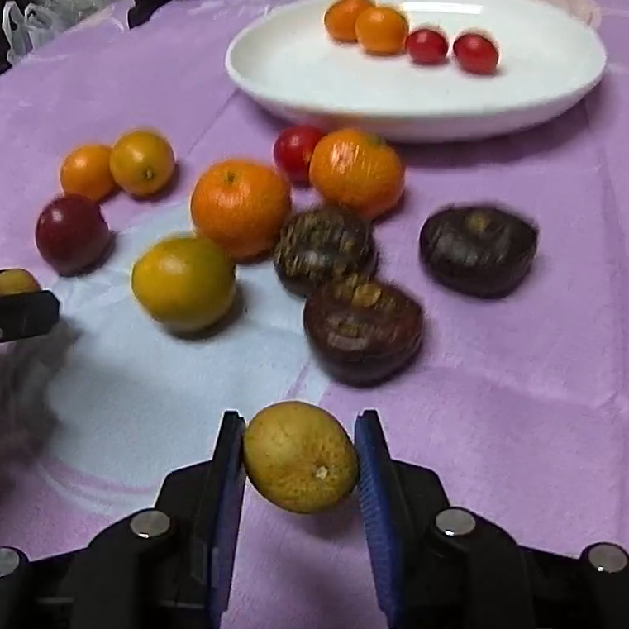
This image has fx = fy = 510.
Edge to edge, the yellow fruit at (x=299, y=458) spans 23 mm.
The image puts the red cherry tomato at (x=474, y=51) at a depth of 283 mm.
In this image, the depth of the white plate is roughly 347 mm.
